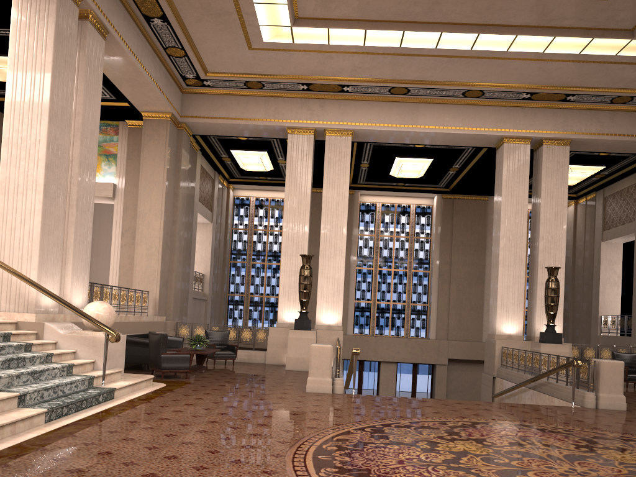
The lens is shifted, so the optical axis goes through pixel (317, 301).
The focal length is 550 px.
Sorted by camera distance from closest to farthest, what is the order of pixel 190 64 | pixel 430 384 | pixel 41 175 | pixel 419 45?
pixel 41 175 → pixel 419 45 → pixel 190 64 → pixel 430 384

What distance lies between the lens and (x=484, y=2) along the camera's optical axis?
34.2 ft

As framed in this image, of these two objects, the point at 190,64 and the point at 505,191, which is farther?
the point at 505,191

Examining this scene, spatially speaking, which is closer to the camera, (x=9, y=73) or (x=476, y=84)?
(x=9, y=73)

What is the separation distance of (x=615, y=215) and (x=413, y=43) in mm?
10649

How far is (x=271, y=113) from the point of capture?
48.0 feet

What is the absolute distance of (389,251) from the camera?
21.9 meters

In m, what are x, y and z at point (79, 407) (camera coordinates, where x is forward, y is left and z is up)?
(6.46, 2.81, -1.26)

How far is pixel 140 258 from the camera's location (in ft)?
46.1

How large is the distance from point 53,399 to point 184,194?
9860 millimetres

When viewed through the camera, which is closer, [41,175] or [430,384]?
[41,175]

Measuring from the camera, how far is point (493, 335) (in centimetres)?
1455

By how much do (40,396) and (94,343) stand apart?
6.89ft

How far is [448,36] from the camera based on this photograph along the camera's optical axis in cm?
1149

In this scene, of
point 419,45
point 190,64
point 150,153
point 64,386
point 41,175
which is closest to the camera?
point 64,386

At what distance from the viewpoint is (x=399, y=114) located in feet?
47.7

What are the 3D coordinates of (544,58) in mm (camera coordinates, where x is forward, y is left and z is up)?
(12187, -5042, 5417)

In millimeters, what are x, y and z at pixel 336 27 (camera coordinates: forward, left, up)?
(11384, -394, 5693)

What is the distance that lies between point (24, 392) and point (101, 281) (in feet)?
57.5

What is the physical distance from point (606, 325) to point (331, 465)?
1708 cm

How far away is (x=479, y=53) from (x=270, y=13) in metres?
4.68

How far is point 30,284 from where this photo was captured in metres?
7.60

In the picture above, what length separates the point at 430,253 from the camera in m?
21.9
